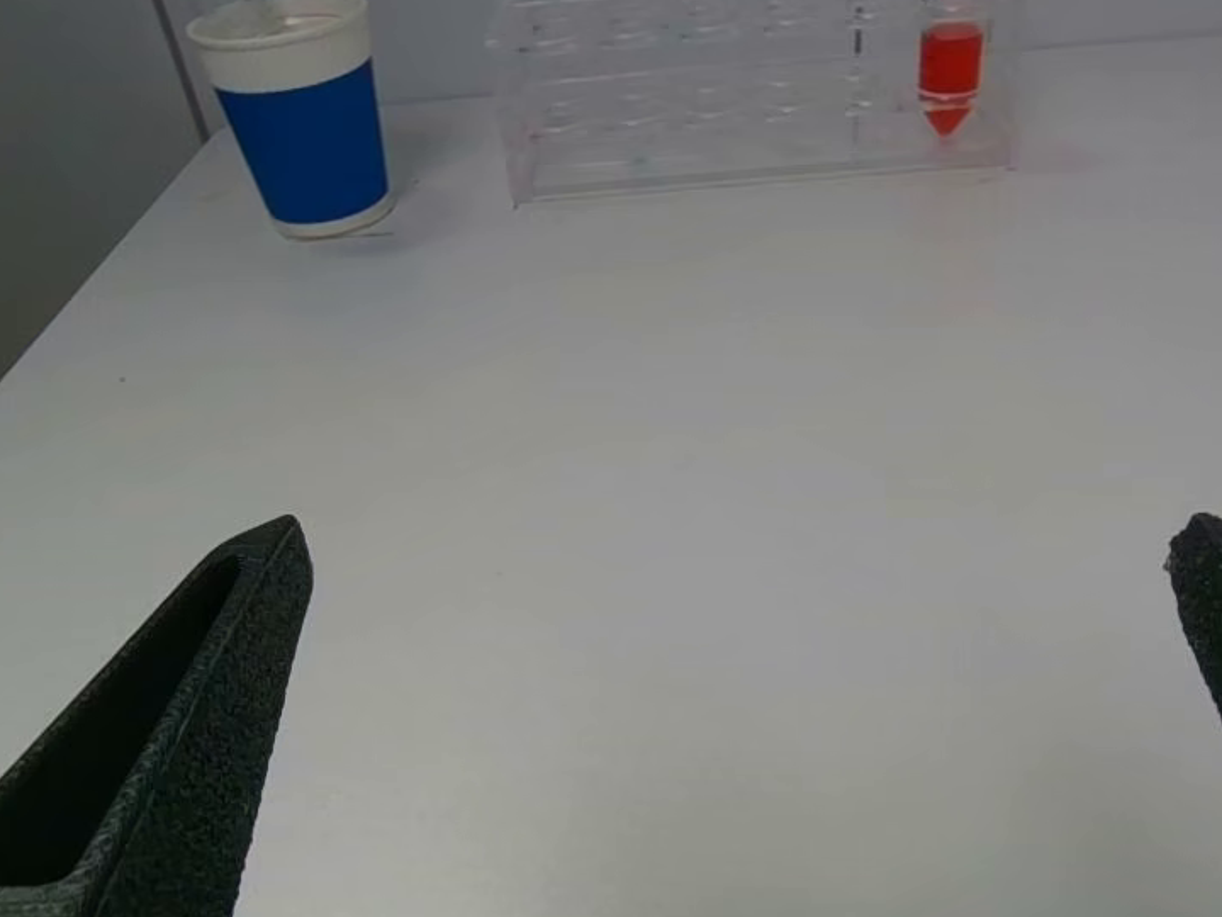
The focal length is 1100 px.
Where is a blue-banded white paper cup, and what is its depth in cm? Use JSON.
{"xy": [296, 73], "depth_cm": 47.5}
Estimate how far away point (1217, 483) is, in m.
0.33
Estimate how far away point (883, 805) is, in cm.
25.4
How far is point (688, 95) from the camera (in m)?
0.57
